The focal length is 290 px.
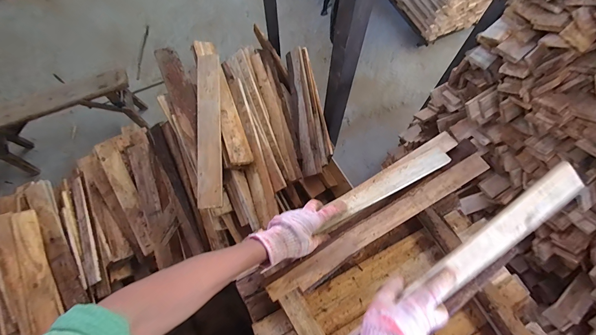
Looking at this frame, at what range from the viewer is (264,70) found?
1.042 m

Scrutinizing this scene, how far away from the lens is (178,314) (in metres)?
0.378

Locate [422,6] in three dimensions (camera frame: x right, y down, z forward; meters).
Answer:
(0.930, -1.209, 2.150)

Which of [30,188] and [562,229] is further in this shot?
[30,188]

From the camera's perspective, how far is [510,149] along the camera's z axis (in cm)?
107.5

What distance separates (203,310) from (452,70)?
1.466 m

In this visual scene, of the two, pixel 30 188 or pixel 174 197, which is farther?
pixel 30 188

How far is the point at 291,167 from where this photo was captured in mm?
895

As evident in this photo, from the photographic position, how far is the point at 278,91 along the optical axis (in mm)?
1048

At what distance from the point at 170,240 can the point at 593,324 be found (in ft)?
4.930

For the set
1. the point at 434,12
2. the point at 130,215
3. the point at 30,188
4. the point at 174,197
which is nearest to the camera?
the point at 174,197

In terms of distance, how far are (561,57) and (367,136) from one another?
1.360 meters

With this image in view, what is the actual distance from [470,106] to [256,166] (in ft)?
2.580

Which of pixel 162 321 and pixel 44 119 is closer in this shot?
pixel 162 321

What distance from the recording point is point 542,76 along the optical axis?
85.3cm

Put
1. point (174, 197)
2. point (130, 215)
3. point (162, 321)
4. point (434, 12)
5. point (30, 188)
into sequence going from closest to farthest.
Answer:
point (162, 321) → point (174, 197) → point (130, 215) → point (30, 188) → point (434, 12)

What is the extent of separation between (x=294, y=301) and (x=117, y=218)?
0.978 m

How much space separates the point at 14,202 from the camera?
1223 millimetres

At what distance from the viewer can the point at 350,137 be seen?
6.793 feet

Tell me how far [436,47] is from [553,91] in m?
1.642

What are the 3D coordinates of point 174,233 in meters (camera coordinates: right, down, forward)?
(-0.433, 0.230, 1.005)

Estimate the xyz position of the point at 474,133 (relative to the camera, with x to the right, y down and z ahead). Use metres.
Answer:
(0.716, -0.136, 1.163)

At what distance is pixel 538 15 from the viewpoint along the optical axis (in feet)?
2.642
